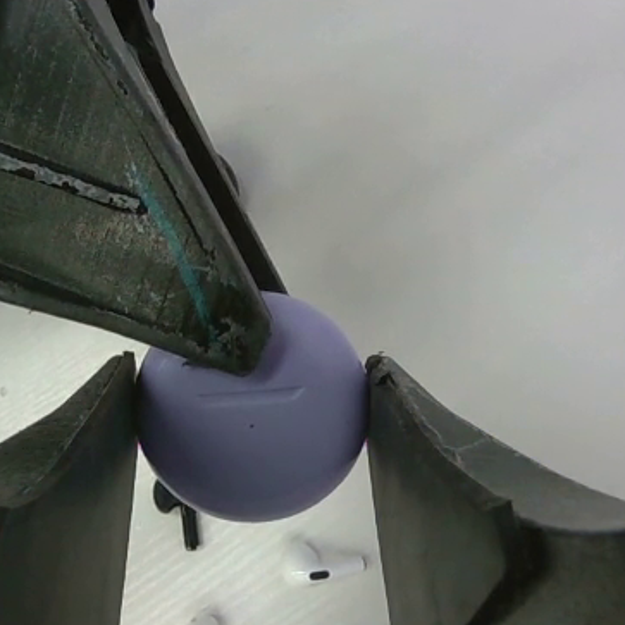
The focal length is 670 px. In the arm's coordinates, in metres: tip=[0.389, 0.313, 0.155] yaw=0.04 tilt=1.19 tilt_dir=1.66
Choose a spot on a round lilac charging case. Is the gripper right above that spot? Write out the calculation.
Round lilac charging case: pixel (252, 433)
Where the gripper would land: (256, 369)
Gap right in the picture ≈ 0.001 m
Gap up in the picture ≈ -0.015 m
Picture right, in the arm's axes = (cos(yaw), sin(yaw)) = (cos(0.04), sin(0.04)) = (0.999, 0.040)
Picture up, in the arm's axes = (-sin(yaw), cos(yaw)) = (-0.040, 0.999)
Move = gap right · picture right + gap up · picture up = 0.001 · (0.999, 0.040) + (-0.015) · (-0.040, 0.999) = (0.002, -0.015) m
Goal = tip + move = (0.389, 0.313) + (0.002, -0.015) = (0.391, 0.298) m
Distance to move = √(0.002² + (-0.015)²) = 0.015 m
Lined up (within 0.02 m)? 0.015 < 0.02, so yes
